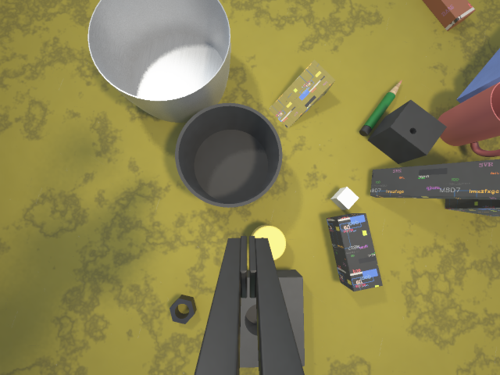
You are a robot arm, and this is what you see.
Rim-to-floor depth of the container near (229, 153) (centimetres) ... 7.0 cm
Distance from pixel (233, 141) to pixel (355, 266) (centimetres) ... 25.7 cm
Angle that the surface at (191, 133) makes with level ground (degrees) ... 87°
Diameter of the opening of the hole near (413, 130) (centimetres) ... 0.9 cm
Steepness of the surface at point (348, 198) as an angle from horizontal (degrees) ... 0°
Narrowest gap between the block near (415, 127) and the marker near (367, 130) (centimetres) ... 0.6 cm
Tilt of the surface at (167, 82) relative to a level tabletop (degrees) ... 0°
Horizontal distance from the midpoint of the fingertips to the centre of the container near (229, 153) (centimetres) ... 9.3 cm
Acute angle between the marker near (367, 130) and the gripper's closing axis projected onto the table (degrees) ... 52°
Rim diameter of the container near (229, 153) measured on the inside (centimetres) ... 13.0 cm
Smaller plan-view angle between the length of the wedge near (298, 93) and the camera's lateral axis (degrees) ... 44°
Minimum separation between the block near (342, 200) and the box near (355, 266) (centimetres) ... 0.9 cm
